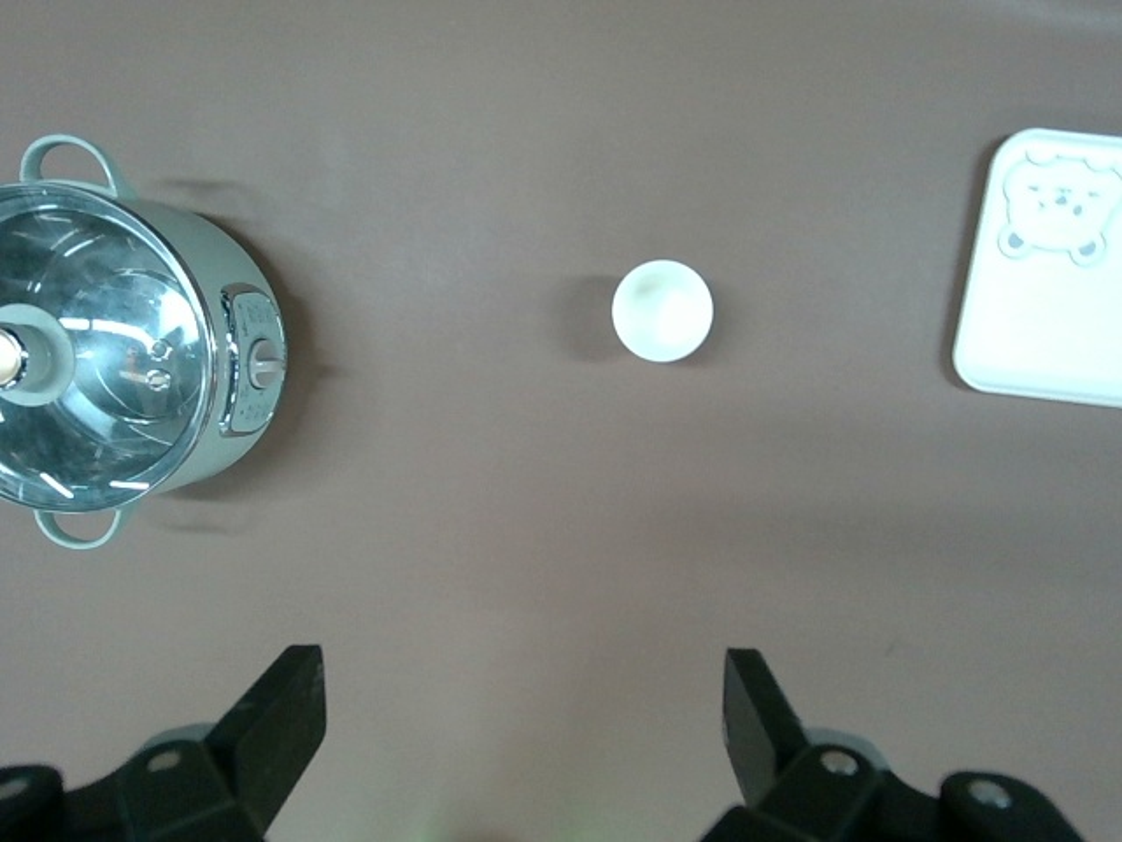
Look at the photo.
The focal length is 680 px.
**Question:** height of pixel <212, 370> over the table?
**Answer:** 13.5 cm

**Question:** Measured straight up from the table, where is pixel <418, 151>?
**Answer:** 0.0 cm

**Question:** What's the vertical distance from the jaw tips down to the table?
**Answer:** 46.4 cm

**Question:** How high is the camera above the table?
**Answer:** 61.7 cm

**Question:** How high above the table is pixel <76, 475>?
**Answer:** 10.8 cm

